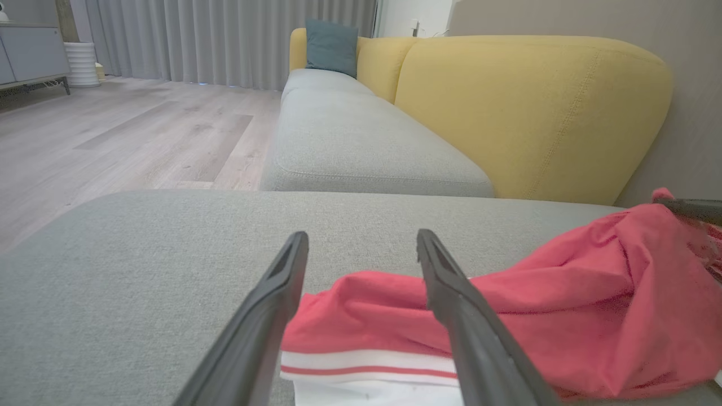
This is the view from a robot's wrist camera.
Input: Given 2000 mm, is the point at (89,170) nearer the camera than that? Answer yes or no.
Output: yes
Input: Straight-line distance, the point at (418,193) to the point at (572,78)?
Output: roughly 39.5 cm
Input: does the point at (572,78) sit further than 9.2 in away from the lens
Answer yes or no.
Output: yes
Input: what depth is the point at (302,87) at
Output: roughly 146.3 cm
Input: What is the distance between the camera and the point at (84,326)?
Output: roughly 18.8 cm
